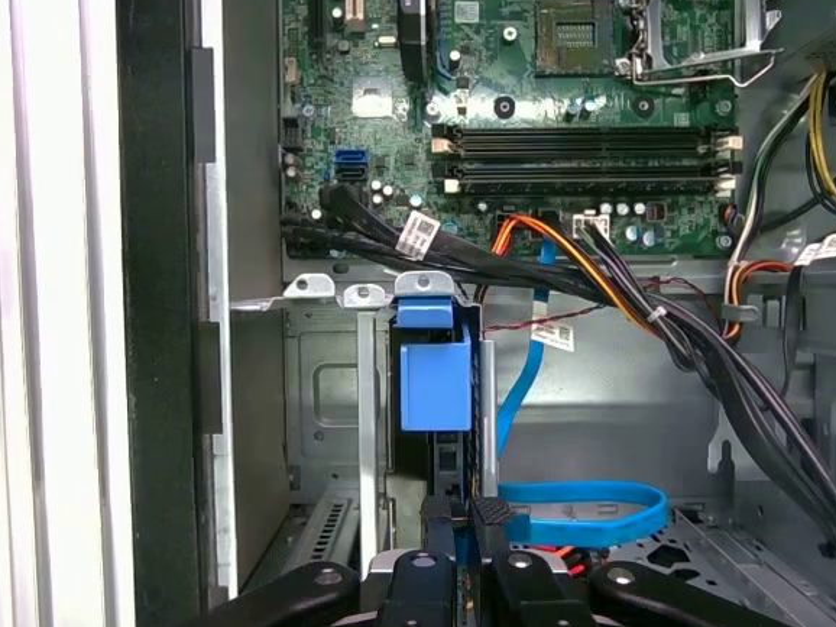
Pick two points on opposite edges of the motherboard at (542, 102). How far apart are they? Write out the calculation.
Physical size ~ 24.4 cm
Endpoints: (282, 102), (735, 102)
Apparent size = 735 - 282 = 453 px
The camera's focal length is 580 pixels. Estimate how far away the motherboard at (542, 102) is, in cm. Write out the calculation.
Depth = focal length * physical size / apparent size = 580 * 24.4 / 453 = 31.2 cm
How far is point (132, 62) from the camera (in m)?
0.153
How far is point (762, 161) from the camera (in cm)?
30.5
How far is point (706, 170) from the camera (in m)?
0.298
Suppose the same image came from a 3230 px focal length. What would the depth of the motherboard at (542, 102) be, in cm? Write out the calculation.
Depth = focal length * physical size / apparent size = 3230 * 24.4 / 453 = 174.0 cm
